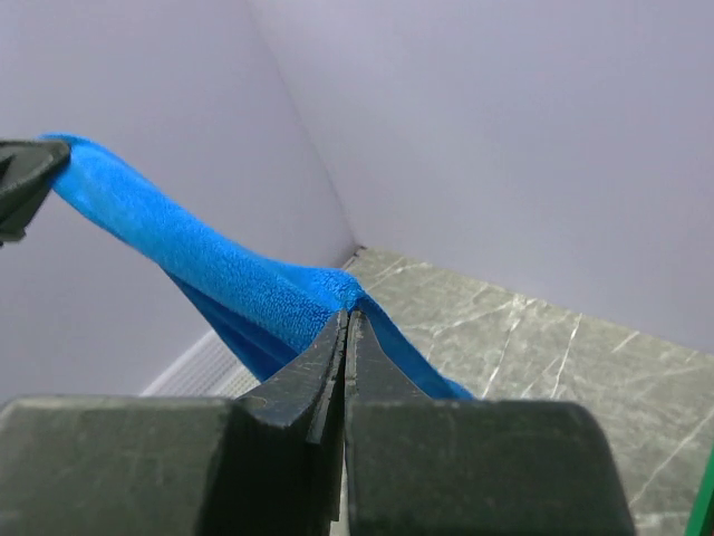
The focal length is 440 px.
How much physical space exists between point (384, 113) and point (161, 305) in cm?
55.4

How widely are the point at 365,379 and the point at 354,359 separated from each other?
1.2cm

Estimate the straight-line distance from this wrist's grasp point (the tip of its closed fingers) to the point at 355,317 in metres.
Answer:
0.015

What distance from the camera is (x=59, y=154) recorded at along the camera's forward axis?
0.296 meters

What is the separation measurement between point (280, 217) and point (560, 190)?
593 mm

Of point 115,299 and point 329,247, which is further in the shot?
point 329,247

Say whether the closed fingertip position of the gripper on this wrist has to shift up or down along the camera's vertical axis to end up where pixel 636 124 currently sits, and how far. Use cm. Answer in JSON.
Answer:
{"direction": "up", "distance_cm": 18.3}

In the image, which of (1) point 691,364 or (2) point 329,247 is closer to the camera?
(1) point 691,364

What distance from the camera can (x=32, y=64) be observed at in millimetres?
618

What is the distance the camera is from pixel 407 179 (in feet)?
2.808

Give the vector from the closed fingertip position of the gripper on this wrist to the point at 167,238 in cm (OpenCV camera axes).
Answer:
(-9.6, -3.2, 7.4)

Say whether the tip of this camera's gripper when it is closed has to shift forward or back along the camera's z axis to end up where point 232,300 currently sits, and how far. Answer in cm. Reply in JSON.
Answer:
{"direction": "forward", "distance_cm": 4.2}

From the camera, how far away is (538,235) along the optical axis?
0.728 m

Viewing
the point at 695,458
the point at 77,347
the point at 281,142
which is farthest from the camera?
the point at 281,142

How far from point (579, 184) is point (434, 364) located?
39.3cm

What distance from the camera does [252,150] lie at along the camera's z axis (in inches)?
35.44

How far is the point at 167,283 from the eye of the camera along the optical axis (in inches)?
33.10

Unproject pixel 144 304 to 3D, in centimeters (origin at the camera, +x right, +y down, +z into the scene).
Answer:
(-41.6, 7.2, 81.9)

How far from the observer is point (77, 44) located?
648mm

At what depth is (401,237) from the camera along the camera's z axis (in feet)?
3.334

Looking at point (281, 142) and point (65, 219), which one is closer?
point (65, 219)

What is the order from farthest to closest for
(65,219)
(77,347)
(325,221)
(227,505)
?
1. (325,221)
2. (77,347)
3. (65,219)
4. (227,505)

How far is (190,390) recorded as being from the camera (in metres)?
0.905

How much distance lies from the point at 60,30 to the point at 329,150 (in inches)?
19.85

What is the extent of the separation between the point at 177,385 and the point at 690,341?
0.916m

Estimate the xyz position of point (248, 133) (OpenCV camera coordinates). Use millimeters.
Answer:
(-237, -267, 882)

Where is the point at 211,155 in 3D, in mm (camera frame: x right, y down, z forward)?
(-297, -211, 839)
